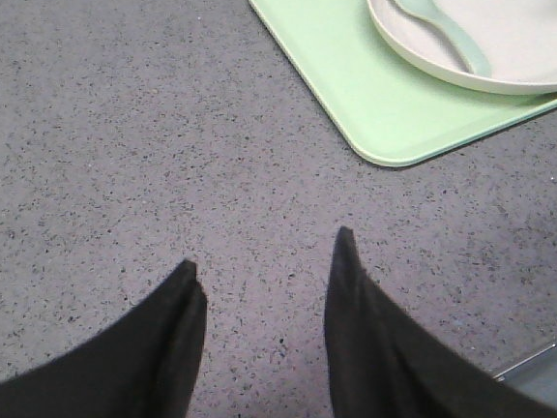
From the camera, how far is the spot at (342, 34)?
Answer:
16.9 in
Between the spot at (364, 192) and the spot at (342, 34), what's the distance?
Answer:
6.8 in
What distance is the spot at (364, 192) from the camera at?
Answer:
13.3 in
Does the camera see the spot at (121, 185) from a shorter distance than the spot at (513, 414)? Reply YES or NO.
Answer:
NO
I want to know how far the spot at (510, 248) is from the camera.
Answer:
12.2 in
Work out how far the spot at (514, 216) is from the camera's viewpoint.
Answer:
12.7 in
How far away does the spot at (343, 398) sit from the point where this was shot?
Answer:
4.3 in
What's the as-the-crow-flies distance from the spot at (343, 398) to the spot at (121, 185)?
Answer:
10.9 in
